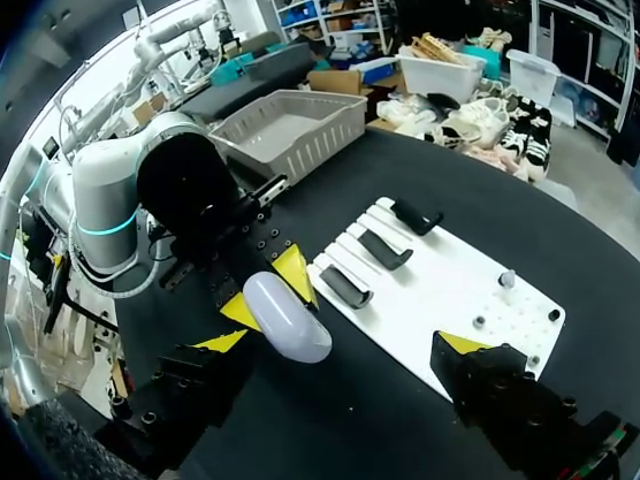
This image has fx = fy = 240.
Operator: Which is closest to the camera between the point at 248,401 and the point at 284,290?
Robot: the point at 284,290
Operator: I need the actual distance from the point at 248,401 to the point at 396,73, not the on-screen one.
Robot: 99 inches
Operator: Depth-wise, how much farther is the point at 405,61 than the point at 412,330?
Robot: 26 inches
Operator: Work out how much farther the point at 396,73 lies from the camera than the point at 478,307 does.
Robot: 63 inches
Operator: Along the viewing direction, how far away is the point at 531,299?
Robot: 7 inches
